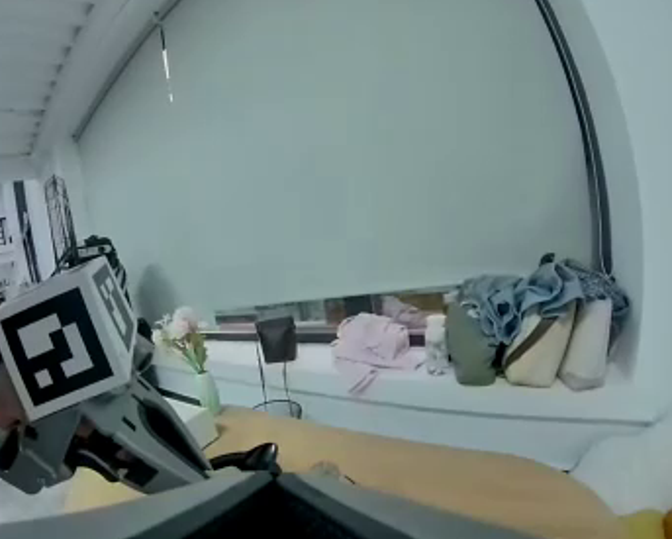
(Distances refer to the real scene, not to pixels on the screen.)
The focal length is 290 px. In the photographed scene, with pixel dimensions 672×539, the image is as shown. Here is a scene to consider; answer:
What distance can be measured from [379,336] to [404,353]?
10.7 centimetres

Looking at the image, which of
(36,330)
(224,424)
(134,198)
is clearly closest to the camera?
(36,330)

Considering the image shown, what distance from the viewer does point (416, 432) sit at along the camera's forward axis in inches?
32.49

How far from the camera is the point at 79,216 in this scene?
2.210m

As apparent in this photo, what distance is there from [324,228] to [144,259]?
57.61 inches

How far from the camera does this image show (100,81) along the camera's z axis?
1.647 m

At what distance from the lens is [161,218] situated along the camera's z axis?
1.664m

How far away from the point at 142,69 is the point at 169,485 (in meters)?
2.342

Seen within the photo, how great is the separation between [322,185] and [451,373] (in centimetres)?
79.6

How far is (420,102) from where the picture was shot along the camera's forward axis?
0.945 metres

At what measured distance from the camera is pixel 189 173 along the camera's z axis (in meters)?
1.482

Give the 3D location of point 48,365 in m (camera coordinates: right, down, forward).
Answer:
(-0.144, 0.043, 0.101)

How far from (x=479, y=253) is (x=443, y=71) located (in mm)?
586

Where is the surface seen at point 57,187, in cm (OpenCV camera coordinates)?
(-264.2, -95.3, 215.3)

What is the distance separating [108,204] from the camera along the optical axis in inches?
78.60

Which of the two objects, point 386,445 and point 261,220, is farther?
point 261,220

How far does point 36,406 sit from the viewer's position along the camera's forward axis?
0.311 feet

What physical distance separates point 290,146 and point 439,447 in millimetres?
1141

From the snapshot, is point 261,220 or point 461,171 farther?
point 261,220

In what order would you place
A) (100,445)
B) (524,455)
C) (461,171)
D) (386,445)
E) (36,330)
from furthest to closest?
(461,171) → (524,455) → (386,445) → (100,445) → (36,330)

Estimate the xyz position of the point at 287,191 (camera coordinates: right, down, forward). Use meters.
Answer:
(-0.195, -0.327, 1.220)

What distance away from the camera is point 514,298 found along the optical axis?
0.709 m

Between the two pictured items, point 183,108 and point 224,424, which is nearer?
point 224,424
